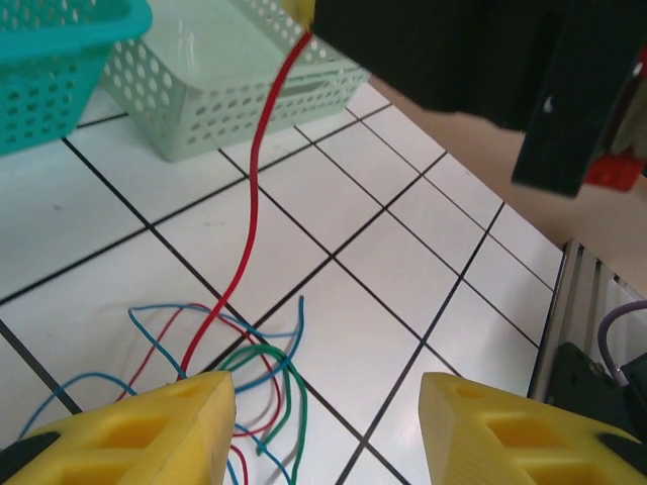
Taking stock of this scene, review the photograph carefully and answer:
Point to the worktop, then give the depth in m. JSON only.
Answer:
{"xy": [404, 263], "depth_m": 0.366}

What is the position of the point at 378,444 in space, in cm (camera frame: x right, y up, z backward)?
(3.6, -12.7, -25.3)

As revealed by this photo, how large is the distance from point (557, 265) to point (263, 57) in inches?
17.07

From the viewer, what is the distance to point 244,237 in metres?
0.303

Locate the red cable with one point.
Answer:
(254, 201)

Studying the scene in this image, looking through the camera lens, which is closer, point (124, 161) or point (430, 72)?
point (430, 72)

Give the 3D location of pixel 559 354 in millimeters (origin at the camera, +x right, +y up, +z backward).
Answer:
(227, -104, -378)

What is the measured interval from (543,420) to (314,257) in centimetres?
25.8

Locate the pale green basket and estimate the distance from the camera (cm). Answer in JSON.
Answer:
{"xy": [202, 111], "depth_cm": 28.3}

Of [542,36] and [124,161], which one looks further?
[124,161]

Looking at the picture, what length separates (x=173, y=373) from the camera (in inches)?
8.87

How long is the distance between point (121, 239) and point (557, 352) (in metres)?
0.393

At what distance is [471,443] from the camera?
0.064 m

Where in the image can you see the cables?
(258, 349)

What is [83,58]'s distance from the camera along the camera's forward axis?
0.732 feet

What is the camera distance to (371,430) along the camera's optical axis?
25.6cm

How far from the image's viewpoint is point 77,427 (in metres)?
0.067

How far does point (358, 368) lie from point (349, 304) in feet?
0.165

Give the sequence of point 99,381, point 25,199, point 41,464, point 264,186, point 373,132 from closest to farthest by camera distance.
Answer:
point 41,464 < point 99,381 < point 25,199 < point 264,186 < point 373,132

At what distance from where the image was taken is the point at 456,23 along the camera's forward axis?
0.070m

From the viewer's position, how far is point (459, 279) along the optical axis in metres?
0.387
